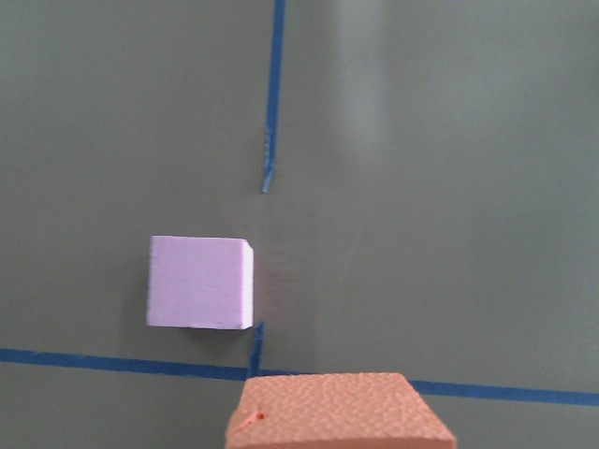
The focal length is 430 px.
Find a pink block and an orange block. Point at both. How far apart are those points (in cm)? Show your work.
Pink block: at (200, 276), depth ~ 29.0 cm
Orange block: at (377, 426), depth ~ 14.9 cm
Difference across the image ~ 9.9 cm
Depth difference = 29.0 - 14.9 = 14.1 cm
Total distance = sqrt(difference across the image**2 + depth difference**2) = sqrt(9.9**2 + 14.1**2) = 17.2 cm
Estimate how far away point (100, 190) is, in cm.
36.0
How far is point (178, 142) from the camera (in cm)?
36.9
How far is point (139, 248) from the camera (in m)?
0.352
